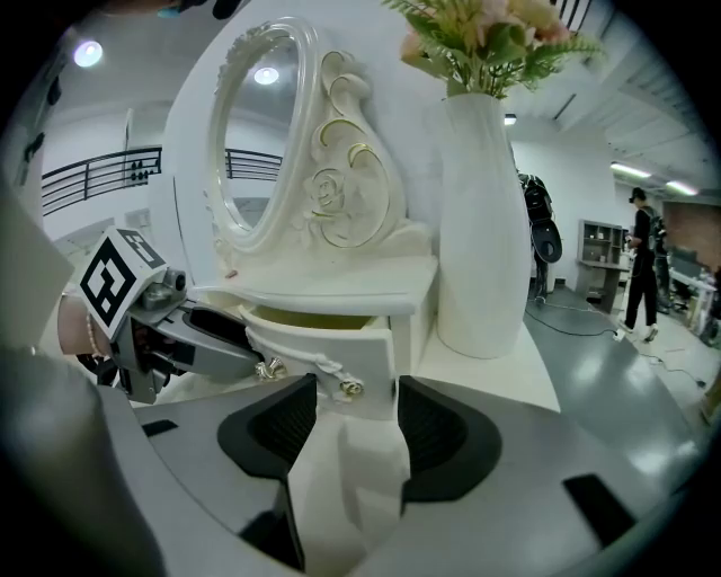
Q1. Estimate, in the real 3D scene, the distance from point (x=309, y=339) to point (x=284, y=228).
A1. 10.2 in

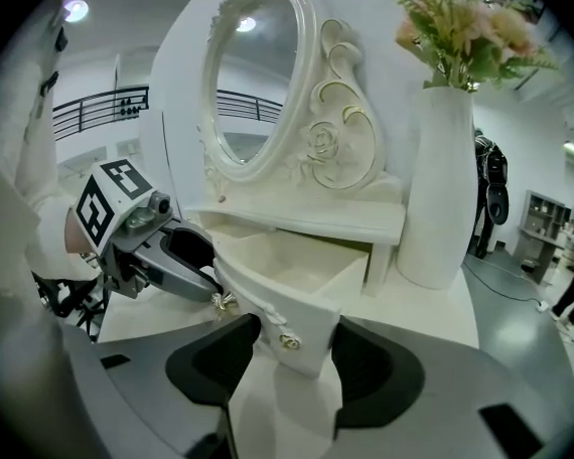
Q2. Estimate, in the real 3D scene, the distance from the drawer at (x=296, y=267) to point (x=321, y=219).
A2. 2.6 in

